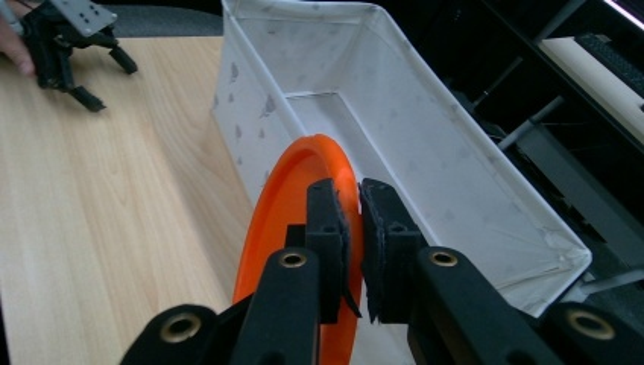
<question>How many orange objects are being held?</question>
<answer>Just one.</answer>
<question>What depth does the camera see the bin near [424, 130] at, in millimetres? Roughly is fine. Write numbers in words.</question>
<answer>Five hundred thirty-two millimetres.</answer>
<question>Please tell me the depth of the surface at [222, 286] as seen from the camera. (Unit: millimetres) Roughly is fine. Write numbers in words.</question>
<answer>Four hundred four millimetres.</answer>
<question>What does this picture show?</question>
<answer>A black gripper holds an orange disc-like object beside an open white fabric bin on a wooden table, with another black gripper and part of a hand at the upper left.</answer>
